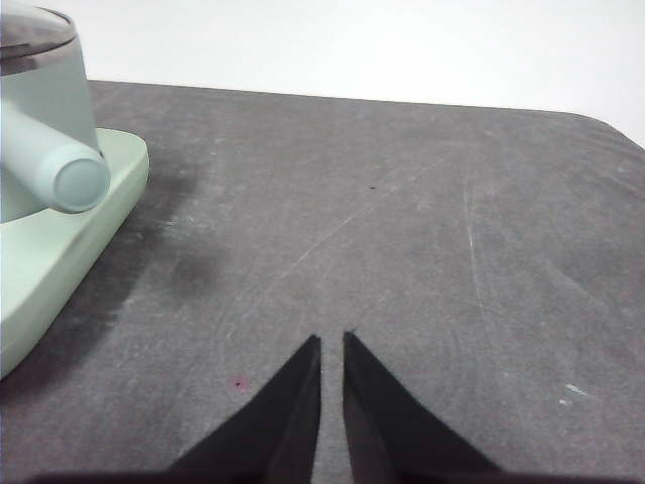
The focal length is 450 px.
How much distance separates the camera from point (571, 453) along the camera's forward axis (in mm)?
227

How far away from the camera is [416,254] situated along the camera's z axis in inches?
14.14

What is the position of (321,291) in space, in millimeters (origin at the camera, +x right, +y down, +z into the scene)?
(-6, 35, 314)

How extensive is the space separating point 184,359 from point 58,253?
0.09 m

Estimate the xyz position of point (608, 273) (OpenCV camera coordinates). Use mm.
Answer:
(217, 26, 357)

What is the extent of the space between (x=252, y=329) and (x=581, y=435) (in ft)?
0.62

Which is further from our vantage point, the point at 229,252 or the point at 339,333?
the point at 229,252

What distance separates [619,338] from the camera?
298 millimetres

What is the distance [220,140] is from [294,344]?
0.32 m

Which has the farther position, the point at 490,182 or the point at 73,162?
the point at 490,182

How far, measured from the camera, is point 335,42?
63.9 centimetres

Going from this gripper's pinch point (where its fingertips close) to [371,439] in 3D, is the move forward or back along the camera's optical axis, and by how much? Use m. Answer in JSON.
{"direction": "back", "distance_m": 0.041}

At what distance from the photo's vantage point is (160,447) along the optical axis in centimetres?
21.4

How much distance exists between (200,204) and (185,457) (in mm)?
346

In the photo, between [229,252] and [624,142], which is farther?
[624,142]

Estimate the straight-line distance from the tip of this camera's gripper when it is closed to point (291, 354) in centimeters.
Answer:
15.0

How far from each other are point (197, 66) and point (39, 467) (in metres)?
0.58

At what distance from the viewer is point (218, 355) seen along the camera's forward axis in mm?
261

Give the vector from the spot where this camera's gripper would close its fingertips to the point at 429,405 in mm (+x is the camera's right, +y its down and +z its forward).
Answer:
(52, 59, 121)

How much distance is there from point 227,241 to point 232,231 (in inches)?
0.55

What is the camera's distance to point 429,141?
1.843 ft

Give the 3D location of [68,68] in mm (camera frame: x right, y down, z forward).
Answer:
(-153, -101, 266)

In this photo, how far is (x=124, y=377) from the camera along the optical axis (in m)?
0.24

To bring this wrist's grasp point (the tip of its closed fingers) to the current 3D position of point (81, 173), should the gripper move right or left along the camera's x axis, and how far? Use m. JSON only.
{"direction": "left", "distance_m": 0.108}

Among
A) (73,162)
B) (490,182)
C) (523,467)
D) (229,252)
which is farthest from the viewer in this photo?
(490,182)

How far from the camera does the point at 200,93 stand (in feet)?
2.13

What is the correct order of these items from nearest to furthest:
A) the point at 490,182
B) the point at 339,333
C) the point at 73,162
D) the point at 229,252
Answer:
the point at 73,162
the point at 339,333
the point at 229,252
the point at 490,182
